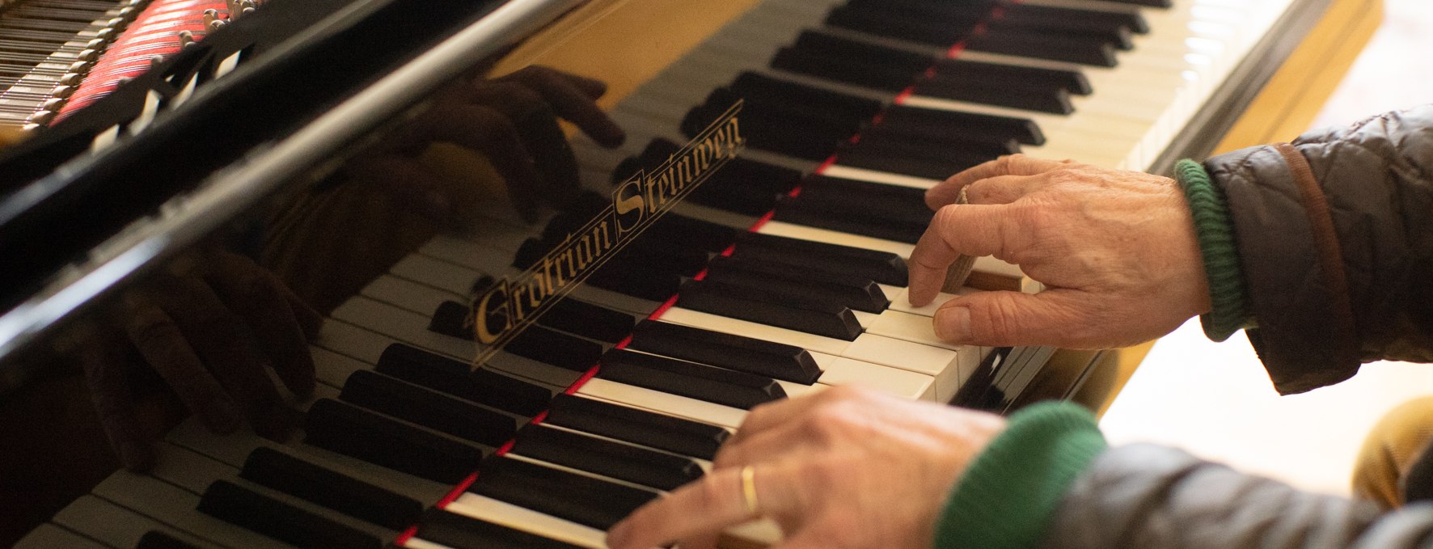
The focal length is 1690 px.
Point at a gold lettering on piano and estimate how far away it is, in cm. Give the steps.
Location: (599, 237)
Opposite edges: (473, 363), (740, 125)
Size in the image = √((740 - 473)² + (363 - 125)²) = 358 px
Physical size ≈ 17.1 cm
Distance from the camera = focal length · physical size / size in the image = 1690 · 17.1 / 358 = 80.7 cm
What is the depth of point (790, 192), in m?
0.956
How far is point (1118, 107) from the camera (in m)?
1.024
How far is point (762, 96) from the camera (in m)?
0.906
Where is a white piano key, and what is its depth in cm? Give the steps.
Location: (664, 403)
Opposite edges: (582, 386), (742, 419)
Size in the image = √((742 - 582)² + (419 - 386)²) = 163 px
Physical size ≈ 7.8 cm
Distance from the camera = focal length · physical size / size in the image = 1690 · 7.8 / 163 = 80.9 cm
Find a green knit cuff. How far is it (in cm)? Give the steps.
Location: (1215, 251)
Opposite edges: (1195, 162), (1232, 334)
Size in the image = √((1232 - 1195)² + (334 - 162)²) = 176 px
Physical size ≈ 8.9 cm
Distance from the camera = focal length · physical size / size in the image = 1690 · 8.9 / 176 = 85.5 cm
